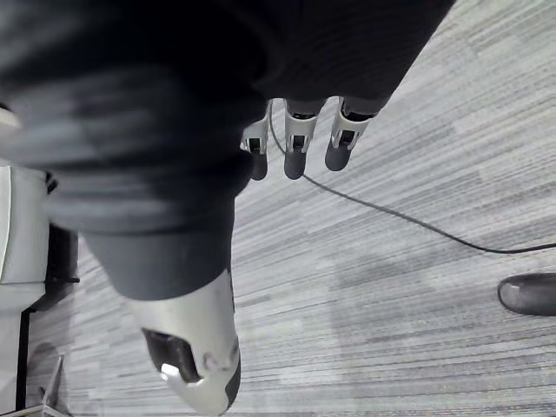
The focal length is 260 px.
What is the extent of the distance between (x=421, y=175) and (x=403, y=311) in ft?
0.941

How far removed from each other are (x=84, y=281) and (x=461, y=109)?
167.0 centimetres

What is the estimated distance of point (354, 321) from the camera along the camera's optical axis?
1.930ft

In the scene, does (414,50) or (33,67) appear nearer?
(33,67)

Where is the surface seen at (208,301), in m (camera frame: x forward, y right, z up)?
(0.061, -0.014, -0.020)

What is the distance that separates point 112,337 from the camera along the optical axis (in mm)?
1125

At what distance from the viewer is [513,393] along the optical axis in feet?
1.407

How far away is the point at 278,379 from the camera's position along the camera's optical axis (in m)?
0.665

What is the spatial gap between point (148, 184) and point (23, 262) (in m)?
1.608

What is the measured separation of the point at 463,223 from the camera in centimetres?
51.2

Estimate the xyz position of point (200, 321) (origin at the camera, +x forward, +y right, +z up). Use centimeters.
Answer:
(6.2, -1.6, -2.5)

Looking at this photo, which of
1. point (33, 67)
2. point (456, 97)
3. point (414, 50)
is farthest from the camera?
point (456, 97)

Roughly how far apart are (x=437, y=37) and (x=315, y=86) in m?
0.742

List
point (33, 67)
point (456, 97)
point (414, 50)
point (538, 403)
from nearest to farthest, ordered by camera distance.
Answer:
point (33, 67) → point (414, 50) → point (538, 403) → point (456, 97)

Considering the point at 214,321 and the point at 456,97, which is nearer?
the point at 214,321

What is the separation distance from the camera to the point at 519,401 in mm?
423

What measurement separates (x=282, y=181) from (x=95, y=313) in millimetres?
1139

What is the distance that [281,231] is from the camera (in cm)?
73.7

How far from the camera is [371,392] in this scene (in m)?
0.543

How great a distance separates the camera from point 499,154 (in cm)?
49.9

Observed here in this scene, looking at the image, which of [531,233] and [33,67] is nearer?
[33,67]

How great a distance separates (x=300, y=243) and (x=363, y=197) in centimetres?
19.7

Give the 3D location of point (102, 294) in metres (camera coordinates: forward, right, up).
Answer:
(1.235, -0.784, -0.371)
